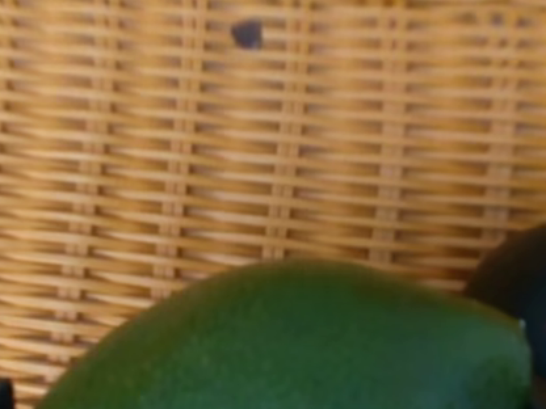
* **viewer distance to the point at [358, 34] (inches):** 8
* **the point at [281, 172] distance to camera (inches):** 7
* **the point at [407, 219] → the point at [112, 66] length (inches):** 3
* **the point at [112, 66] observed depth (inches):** 7
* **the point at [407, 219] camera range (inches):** 8
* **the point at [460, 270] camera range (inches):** 8
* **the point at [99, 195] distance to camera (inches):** 7
